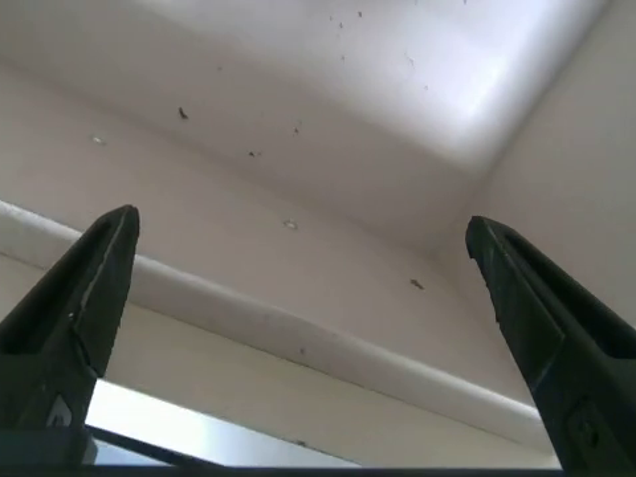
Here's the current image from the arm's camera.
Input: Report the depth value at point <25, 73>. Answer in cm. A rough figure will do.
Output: ~21 centimetres
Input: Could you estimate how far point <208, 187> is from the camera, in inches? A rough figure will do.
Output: ~8 inches
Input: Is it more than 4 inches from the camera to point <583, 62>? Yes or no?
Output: yes
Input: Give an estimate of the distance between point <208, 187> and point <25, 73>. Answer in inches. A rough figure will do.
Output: ~4 inches
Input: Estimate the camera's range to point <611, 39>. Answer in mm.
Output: ~217 millimetres
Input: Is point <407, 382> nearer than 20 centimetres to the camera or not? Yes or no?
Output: yes
